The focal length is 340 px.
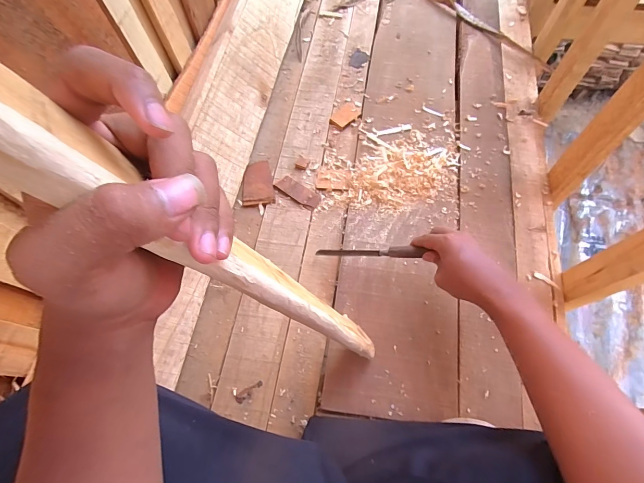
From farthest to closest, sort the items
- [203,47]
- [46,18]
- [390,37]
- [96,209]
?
[390,37] > [203,47] > [46,18] > [96,209]

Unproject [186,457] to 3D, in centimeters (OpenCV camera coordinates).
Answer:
(-11.7, 18.6, 29.5)

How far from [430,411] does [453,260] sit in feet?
0.74

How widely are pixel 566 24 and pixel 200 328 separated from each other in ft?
3.04

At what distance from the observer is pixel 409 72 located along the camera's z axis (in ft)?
2.55

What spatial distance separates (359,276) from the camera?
57.1 cm

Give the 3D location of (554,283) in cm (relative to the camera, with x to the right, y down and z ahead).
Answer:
(38.2, 6.9, 56.4)

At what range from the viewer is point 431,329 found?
53.6 cm

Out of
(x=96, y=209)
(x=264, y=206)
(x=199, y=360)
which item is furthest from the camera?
(x=264, y=206)

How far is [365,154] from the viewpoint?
0.68m

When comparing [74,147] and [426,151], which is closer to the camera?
[74,147]

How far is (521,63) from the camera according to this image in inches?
30.49

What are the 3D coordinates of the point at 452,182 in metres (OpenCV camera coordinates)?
(0.245, -0.110, 0.644)

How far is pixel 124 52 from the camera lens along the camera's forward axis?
52.0 centimetres

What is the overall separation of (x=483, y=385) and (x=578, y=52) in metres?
0.59

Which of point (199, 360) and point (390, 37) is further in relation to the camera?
point (390, 37)

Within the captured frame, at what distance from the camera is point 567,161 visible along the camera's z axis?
59.4 centimetres

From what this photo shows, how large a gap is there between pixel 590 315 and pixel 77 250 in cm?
122.6

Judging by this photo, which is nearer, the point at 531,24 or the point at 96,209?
the point at 96,209

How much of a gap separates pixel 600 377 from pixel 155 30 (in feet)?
2.54

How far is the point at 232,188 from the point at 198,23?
37.9cm

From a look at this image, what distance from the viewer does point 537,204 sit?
621 mm

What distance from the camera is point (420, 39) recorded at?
824 millimetres
